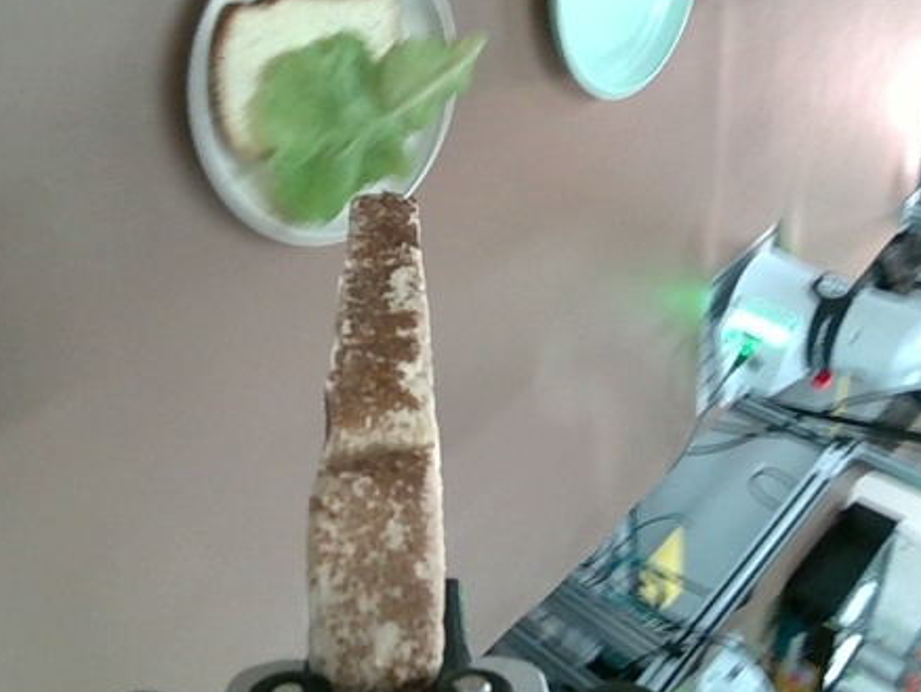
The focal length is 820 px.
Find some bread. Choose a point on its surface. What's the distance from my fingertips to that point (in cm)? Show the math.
Where the fingertips would meet: pixel (399, 626), depth ≈ 16.4 cm
Bread: pixel (375, 510), depth ≈ 12.6 cm
Ahead = object depth - fingertip depth = 12.6 - 16.4 = -3.8 cm
Right of the fingertips ≈ -0.1 cm
Down from the fingertips ≈ -3.2 cm
Straight-line distance = sqrt(ahead^2 + right^2 + down^2) = sqrt((-3.8)^2 + (-0.1)^2 + (-3.2)^2) = 5.0 cm
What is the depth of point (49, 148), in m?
0.424
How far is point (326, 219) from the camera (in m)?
0.543
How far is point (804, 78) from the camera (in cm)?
104.8
